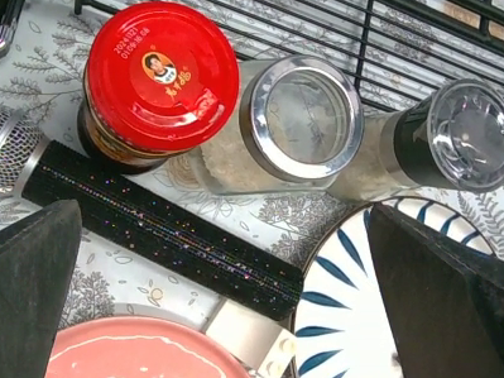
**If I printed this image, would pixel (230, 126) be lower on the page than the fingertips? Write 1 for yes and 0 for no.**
0.

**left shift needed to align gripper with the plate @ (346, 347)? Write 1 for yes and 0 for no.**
0

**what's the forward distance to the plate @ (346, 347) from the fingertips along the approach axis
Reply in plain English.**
For the fingertips to be even with the plate @ (346, 347), the arm must advance 4.2cm.

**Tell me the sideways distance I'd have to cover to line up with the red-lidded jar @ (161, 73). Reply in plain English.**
The side offset from the fingertips to the red-lidded jar @ (161, 73) works out to 2.8cm to the left.

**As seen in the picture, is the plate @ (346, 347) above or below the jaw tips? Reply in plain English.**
The plate @ (346, 347) appears below the jaw tips in the picture.

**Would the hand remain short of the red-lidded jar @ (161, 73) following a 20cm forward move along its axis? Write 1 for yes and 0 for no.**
0

